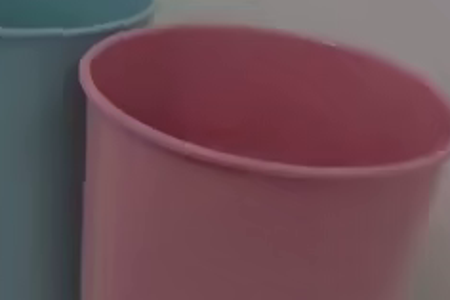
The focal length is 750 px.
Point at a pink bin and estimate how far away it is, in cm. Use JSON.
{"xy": [245, 243], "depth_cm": 27.6}
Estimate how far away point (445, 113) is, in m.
0.323
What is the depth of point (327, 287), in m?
0.288
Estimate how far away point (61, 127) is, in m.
0.394
